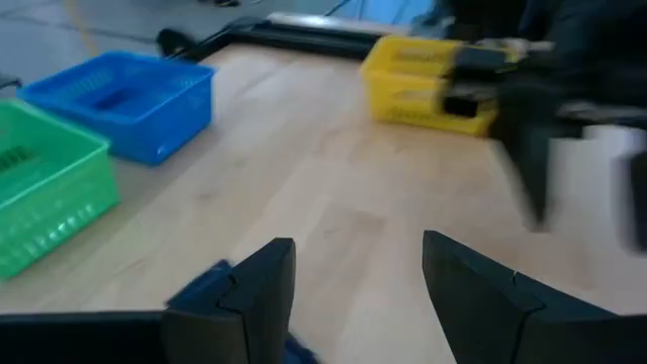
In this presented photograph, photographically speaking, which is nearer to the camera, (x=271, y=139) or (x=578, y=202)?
(x=578, y=202)

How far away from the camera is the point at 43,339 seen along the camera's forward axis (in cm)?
3.6

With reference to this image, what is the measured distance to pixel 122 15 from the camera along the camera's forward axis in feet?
10.870

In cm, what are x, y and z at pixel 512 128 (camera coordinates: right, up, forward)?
(10.8, 3.3, 18.9)

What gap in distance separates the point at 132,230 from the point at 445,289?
0.808ft

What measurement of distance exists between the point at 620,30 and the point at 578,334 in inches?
7.66

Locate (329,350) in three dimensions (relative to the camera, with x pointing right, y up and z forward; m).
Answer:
(0.002, -0.093, 0.184)

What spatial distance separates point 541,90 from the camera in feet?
0.545

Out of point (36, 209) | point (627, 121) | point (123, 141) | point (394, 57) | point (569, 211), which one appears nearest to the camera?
point (627, 121)

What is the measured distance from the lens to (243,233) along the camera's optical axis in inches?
9.80

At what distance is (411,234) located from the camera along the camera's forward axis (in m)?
0.244

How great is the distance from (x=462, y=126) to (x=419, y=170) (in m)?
0.082

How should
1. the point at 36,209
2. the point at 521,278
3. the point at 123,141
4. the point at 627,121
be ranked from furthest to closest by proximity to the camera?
1. the point at 123,141
2. the point at 36,209
3. the point at 627,121
4. the point at 521,278

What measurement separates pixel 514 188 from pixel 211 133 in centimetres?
30.0

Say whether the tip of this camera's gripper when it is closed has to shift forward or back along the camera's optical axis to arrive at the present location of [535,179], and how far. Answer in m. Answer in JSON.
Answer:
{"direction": "forward", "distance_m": 0.063}

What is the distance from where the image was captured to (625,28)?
167 mm

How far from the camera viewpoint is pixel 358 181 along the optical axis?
29.0 cm

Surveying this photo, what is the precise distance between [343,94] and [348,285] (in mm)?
269

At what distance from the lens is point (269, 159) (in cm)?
31.7

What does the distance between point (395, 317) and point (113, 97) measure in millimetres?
393

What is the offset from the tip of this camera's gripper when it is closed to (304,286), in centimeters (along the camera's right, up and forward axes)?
(-2.4, -4.7, 10.5)

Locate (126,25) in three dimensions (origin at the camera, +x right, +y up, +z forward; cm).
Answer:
(-187.4, 150.2, 304.1)

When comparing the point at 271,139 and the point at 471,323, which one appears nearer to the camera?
the point at 471,323

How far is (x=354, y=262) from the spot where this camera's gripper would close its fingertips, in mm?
123

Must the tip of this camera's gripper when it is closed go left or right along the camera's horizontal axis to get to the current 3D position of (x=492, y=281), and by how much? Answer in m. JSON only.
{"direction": "right", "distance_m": 0.025}

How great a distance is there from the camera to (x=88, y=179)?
23.3 centimetres

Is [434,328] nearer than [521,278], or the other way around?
[521,278]
